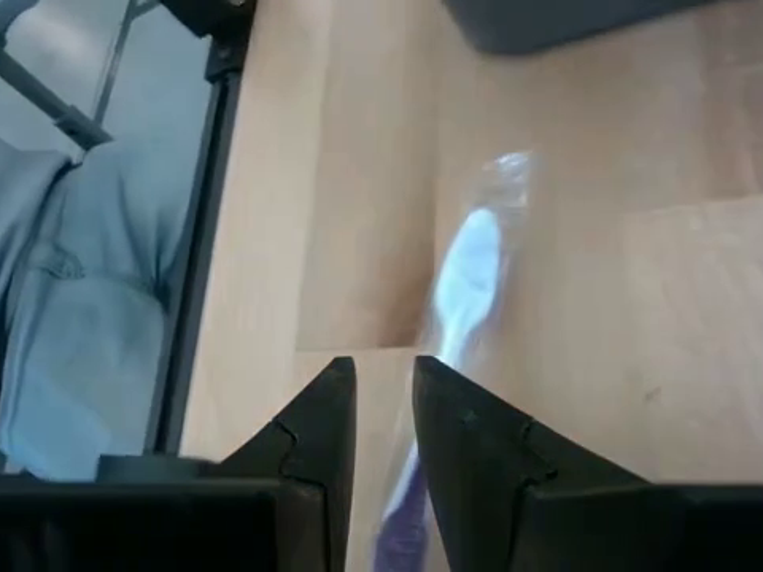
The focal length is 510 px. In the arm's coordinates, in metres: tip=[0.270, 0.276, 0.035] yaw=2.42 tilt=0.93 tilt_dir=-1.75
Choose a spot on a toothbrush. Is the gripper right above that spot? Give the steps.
Toothbrush: pixel (468, 285)
Where the gripper would land: (445, 399)
Gap right in the picture ≈ 0.010 m
Gap up in the picture ≈ 0.030 m
Picture right, in the arm's axes = (cos(yaw), sin(yaw)) = (cos(2.42), sin(2.42)) = (-0.751, 0.661)
Picture up, in the arm's axes = (-sin(yaw), cos(yaw)) = (-0.661, -0.751)
Move = gap right × picture right + gap up × picture up = 0.010 × (-0.751, 0.661) + 0.030 × (-0.661, -0.751) = (-0.027, -0.016) m
New position = tip + move = (0.270, 0.276) + (-0.027, -0.016) = (0.243, 0.260) m
Distance to move = √((-0.027)² + (-0.016)²) = 0.031 m
Lined up (within 0.02 m)? 0.031 ≥ 0.02, so no
